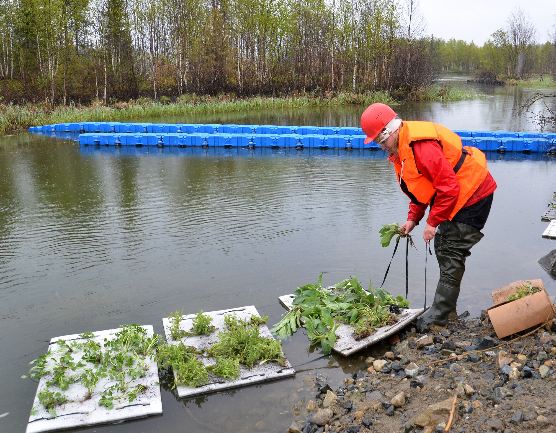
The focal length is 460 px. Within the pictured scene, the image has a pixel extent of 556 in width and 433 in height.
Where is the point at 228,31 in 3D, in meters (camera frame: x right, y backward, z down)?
(-3.15, -29.36, -11.83)

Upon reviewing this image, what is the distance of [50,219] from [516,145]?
35.0 feet

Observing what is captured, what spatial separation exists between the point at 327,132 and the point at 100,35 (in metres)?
18.9

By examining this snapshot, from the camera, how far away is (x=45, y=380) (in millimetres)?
3107

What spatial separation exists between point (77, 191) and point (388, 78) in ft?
76.7

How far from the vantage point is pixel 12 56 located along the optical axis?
2664 cm

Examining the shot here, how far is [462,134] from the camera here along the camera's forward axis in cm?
1305

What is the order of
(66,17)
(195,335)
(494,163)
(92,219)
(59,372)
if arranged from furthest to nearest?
(66,17)
(494,163)
(92,219)
(195,335)
(59,372)

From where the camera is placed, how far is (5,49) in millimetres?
26297

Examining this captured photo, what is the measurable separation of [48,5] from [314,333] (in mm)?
23812

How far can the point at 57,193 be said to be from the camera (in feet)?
27.5

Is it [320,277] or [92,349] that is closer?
[92,349]

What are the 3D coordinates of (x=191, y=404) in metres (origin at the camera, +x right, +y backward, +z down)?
(-0.57, -3.04, 1.24)

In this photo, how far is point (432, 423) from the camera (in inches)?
96.5

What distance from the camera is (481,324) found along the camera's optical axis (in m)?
3.65

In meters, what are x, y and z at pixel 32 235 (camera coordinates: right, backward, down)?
(-3.35, -6.25, 0.26)

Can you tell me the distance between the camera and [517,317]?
10.7 ft

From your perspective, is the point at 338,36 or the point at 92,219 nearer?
the point at 92,219

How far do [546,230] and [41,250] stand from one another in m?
6.45

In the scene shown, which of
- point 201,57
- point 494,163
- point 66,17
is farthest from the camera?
point 201,57

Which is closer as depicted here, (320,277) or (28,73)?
(320,277)

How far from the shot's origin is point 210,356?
3402mm

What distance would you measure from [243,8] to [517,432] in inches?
1199
